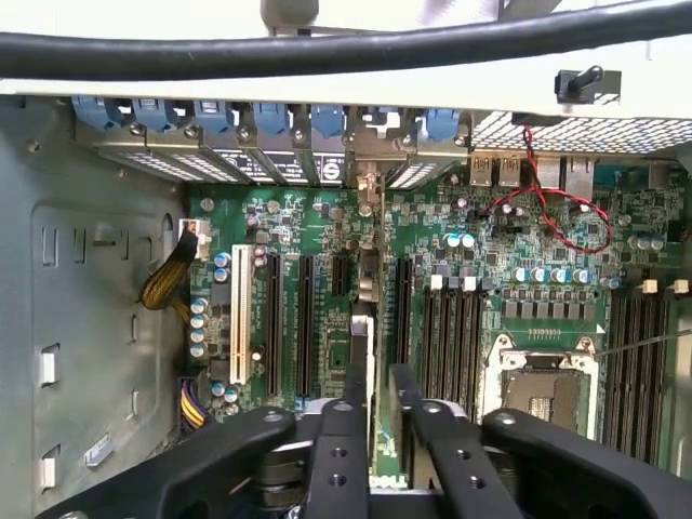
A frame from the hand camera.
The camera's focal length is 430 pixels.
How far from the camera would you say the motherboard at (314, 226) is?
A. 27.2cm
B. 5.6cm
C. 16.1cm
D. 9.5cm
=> A
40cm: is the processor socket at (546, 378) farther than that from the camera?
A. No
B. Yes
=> A
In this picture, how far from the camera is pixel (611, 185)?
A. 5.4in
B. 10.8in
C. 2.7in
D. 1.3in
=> B
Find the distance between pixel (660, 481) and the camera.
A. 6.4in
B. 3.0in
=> B
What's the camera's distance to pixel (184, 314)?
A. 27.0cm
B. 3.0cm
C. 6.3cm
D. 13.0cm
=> A
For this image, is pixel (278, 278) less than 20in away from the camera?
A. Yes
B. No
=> A
